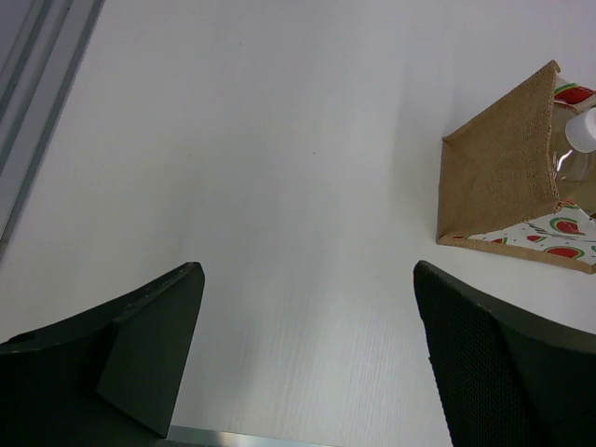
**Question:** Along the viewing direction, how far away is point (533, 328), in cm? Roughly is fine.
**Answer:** In this image, the depth of point (533, 328) is roughly 8 cm.

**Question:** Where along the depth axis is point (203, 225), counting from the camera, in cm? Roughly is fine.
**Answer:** Point (203, 225) is at a depth of 38 cm.

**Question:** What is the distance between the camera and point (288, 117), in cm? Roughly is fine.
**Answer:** The distance between the lens and point (288, 117) is 42 cm.

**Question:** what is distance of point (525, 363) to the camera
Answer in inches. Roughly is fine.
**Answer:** The range from the camera to point (525, 363) is 3 in.

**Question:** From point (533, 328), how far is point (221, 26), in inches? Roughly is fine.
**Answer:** Point (533, 328) and point (221, 26) are 18 in apart.

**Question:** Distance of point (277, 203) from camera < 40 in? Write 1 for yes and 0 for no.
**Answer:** 1

